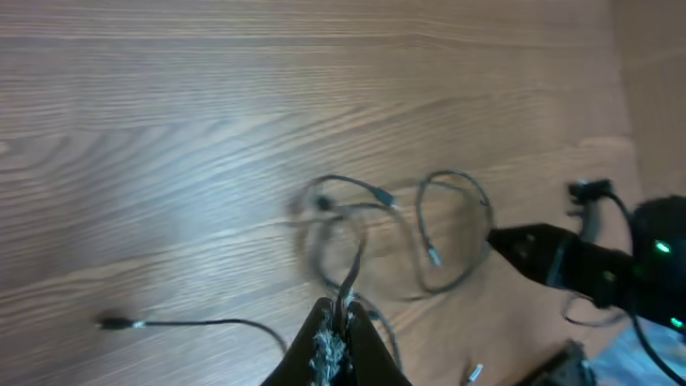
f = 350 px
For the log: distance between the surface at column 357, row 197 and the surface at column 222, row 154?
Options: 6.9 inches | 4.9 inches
6.9 inches

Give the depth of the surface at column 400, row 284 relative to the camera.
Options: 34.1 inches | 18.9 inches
18.9 inches

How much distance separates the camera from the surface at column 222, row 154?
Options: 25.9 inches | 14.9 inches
14.9 inches

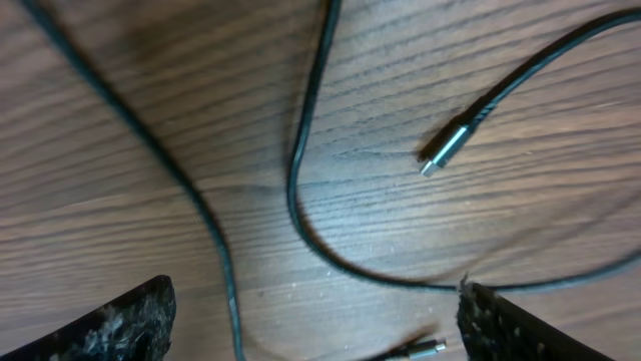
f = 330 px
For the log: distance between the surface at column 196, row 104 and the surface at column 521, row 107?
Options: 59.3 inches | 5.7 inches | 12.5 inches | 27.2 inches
5.7 inches

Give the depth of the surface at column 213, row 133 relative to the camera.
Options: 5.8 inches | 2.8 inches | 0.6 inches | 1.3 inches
5.8 inches

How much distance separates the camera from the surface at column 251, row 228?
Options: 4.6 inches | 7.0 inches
7.0 inches

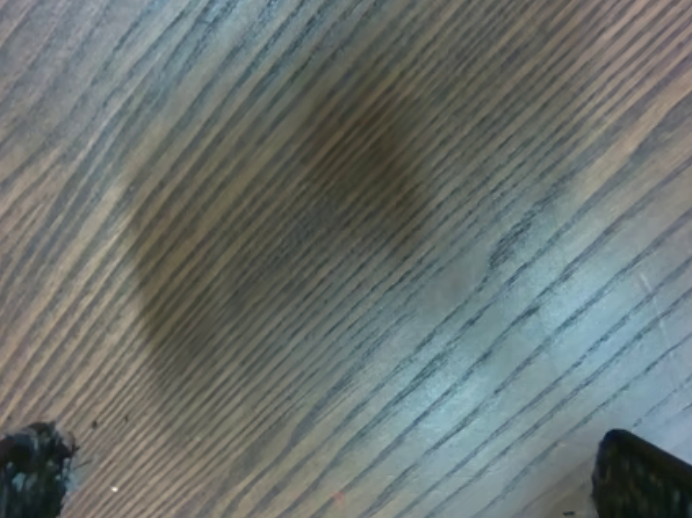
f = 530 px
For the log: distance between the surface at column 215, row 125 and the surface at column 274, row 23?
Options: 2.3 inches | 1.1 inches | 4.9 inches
1.1 inches

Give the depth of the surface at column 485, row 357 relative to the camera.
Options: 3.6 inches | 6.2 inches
6.2 inches

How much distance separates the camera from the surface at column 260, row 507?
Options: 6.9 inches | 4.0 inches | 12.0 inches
6.9 inches

